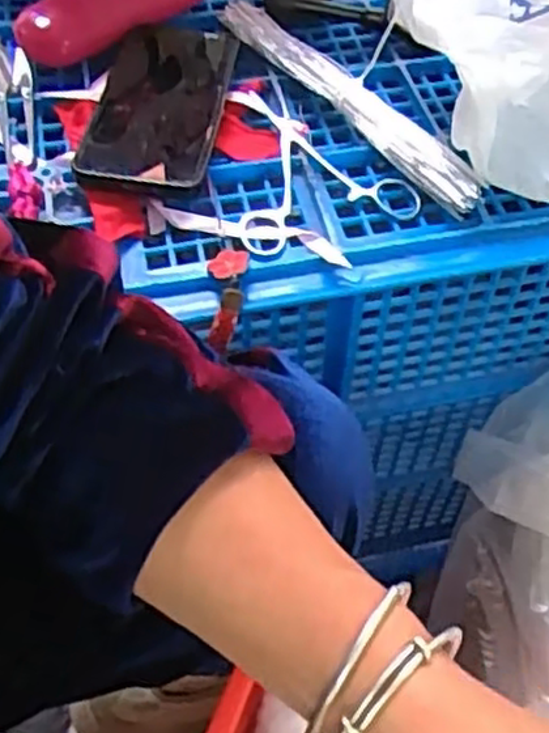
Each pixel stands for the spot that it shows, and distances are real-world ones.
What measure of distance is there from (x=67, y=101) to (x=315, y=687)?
0.400m

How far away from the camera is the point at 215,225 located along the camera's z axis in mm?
496

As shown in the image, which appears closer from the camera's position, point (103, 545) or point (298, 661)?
point (298, 661)

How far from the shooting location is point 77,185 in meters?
0.498

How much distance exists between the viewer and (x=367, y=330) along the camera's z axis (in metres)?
0.538

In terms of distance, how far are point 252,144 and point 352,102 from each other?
0.070 meters

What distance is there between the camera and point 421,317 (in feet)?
1.762

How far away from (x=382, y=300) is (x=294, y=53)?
0.618 ft

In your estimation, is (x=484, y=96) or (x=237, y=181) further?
(x=237, y=181)

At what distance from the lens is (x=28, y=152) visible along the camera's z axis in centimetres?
53.0

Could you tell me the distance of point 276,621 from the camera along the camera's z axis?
306mm

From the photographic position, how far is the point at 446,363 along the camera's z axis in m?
0.588

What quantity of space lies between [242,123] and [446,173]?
0.475 feet

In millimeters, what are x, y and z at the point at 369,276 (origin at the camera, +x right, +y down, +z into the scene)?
(54, -52, 482)

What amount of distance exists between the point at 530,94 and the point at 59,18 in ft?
1.049

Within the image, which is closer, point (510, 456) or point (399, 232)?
point (399, 232)

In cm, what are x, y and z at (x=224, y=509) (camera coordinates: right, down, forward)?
(-1.9, 5.4, 32.7)

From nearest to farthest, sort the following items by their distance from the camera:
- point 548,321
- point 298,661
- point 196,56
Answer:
point 298,661 < point 548,321 < point 196,56

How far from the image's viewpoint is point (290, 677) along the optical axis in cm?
30.5

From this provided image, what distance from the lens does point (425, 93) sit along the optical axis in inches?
23.09

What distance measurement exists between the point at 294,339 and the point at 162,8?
0.268 m

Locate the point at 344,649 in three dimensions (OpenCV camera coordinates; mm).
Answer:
(24, 96, 298)

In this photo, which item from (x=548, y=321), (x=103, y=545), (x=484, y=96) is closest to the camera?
(x=103, y=545)
